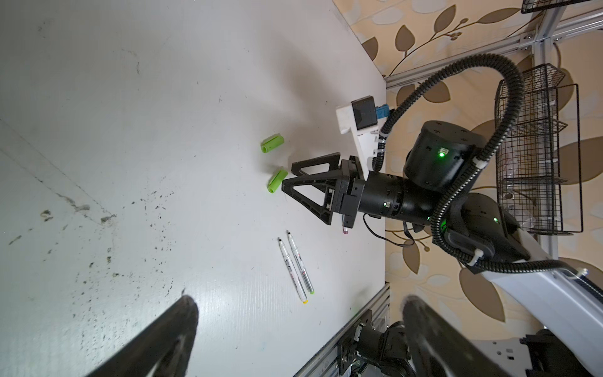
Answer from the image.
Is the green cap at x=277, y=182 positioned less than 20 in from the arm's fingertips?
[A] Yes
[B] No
A
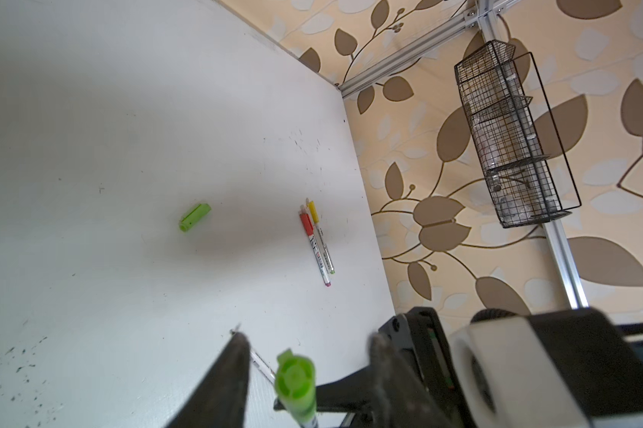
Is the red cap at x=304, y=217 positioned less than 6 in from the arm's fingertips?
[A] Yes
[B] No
B
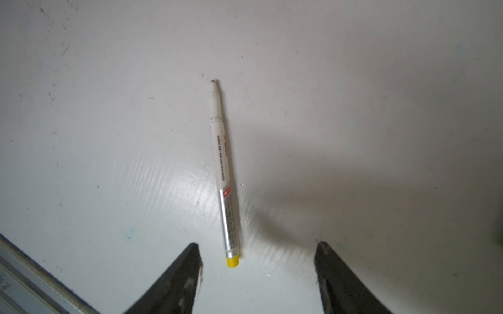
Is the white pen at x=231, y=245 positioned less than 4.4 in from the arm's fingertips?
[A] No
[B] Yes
B
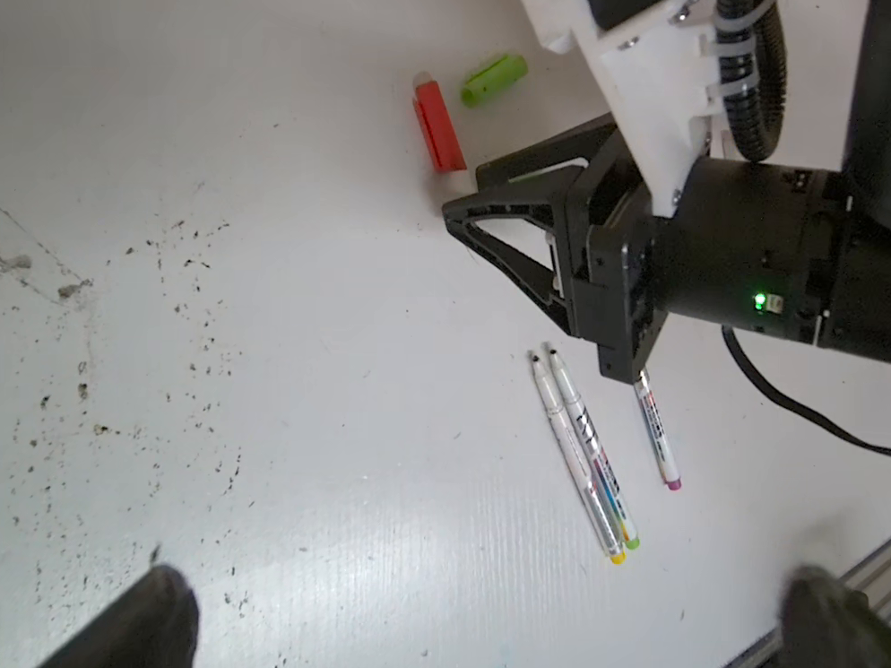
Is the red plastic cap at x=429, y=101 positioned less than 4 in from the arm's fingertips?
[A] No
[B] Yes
A
